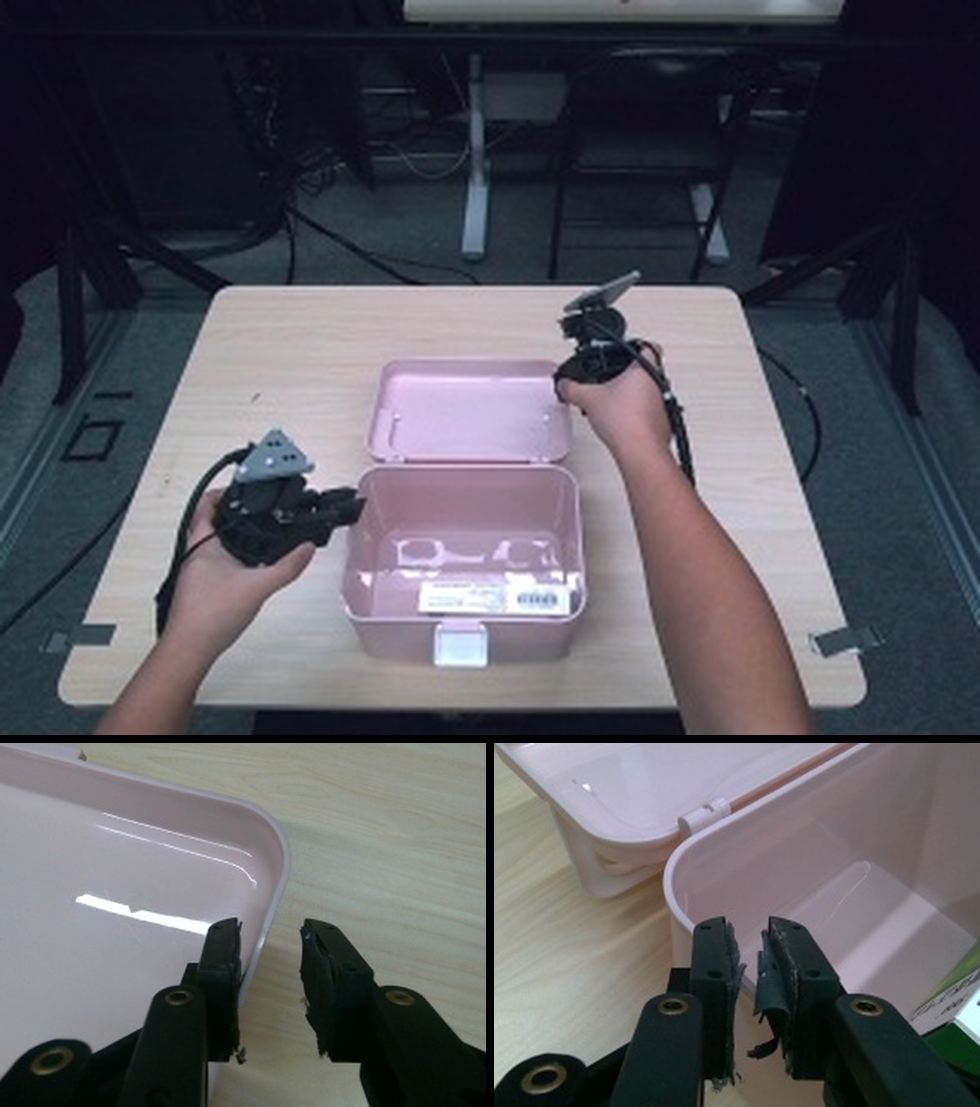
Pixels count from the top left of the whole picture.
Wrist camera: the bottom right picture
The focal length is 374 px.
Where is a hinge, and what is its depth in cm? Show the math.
Pixel: (707, 814)
Edges: (680, 829), (727, 805)
Size in pixels = √((727 − 680)² + (829 − 805)²) = 53 px
Physical size ≈ 2.0 cm
Distance = focal length × physical size ÷ size in pixels = 374 × 2.0 ÷ 53 = 14.1 cm
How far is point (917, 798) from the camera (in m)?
0.25
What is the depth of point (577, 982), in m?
0.24
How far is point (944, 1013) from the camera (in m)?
0.16
